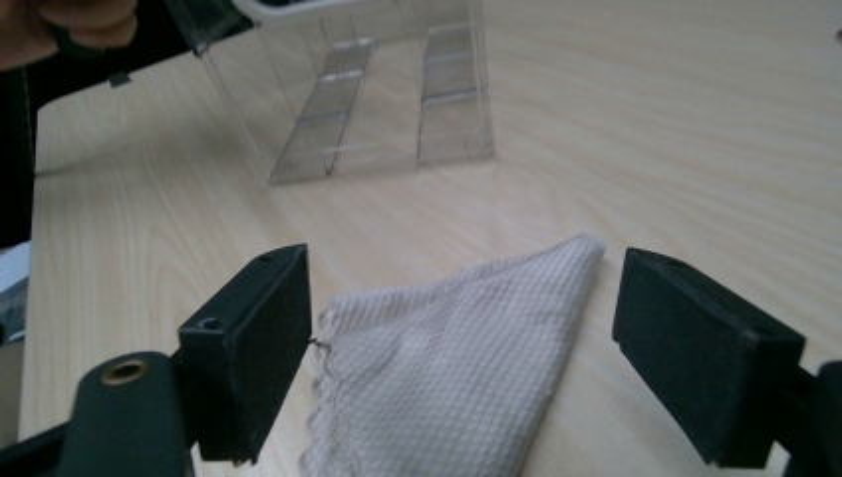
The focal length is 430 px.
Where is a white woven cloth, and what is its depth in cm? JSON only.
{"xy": [447, 350], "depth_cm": 14.9}
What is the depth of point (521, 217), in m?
0.215
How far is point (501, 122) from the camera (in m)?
0.285
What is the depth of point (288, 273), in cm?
8.6
